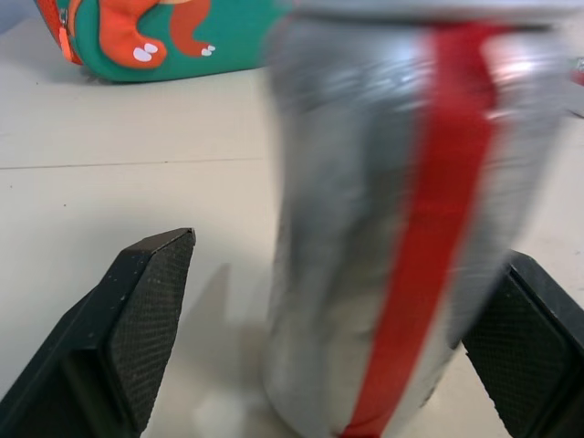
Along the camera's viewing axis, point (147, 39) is 267 mm out.
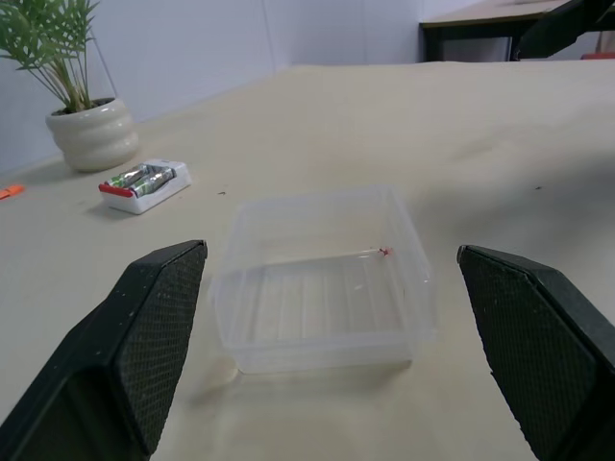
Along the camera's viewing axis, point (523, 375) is 73 mm out.
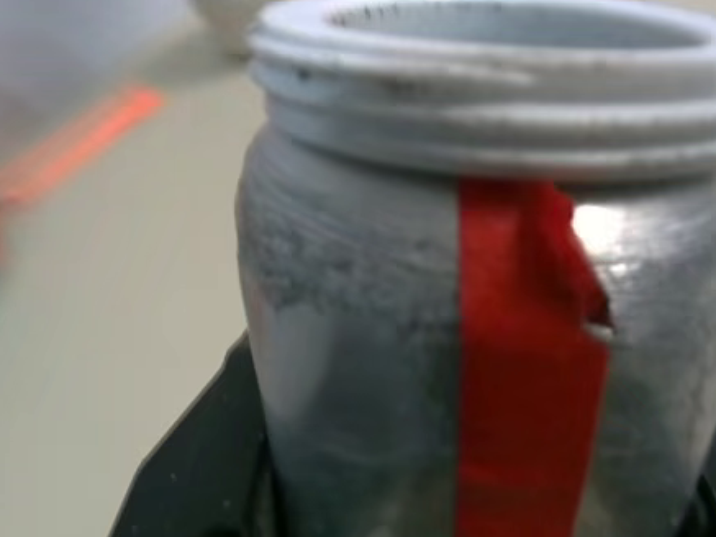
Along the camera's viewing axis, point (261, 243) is 59 mm out.
